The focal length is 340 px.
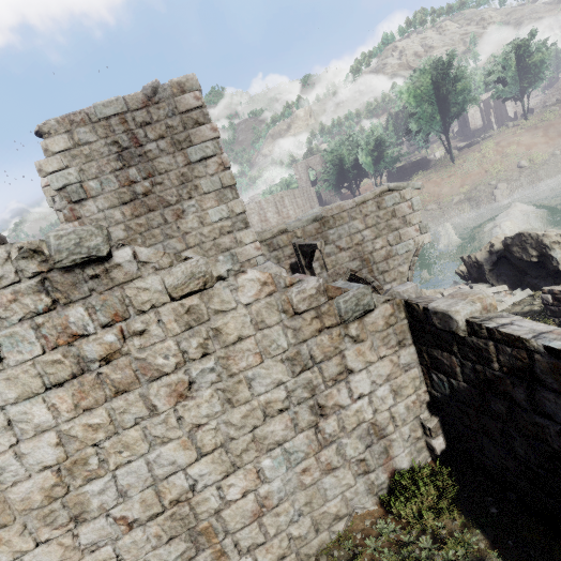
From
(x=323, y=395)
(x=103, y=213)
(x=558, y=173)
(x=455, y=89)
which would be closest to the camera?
(x=323, y=395)

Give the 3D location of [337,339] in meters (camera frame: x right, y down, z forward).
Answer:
(0.97, 1.02, 5.84)

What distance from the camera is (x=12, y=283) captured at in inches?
165

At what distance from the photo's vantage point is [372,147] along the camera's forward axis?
155ft

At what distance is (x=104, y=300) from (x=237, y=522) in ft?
13.3

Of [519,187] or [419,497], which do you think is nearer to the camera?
[419,497]

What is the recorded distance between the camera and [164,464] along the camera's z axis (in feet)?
16.0

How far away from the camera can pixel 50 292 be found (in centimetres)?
433

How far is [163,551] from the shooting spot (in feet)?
16.2

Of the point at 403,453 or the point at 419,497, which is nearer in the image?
the point at 419,497

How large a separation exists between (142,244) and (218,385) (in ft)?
18.5

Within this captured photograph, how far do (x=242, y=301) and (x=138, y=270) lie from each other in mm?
1548

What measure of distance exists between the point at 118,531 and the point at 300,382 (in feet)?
11.1

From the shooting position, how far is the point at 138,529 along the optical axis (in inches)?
189

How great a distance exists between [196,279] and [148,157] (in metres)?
5.71

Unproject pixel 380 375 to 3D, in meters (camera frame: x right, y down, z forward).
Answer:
(1.80, 1.72, 6.20)

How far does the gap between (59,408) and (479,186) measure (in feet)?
144

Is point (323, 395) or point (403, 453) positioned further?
point (403, 453)

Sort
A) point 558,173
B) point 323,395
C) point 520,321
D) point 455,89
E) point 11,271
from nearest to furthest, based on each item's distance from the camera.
point 11,271 → point 520,321 → point 323,395 → point 558,173 → point 455,89

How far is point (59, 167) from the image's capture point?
8.59 meters

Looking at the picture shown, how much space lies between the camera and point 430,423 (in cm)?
644

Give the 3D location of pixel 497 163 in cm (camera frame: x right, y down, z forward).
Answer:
(2435, -1314, 3978)

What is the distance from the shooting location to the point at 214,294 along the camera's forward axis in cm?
507
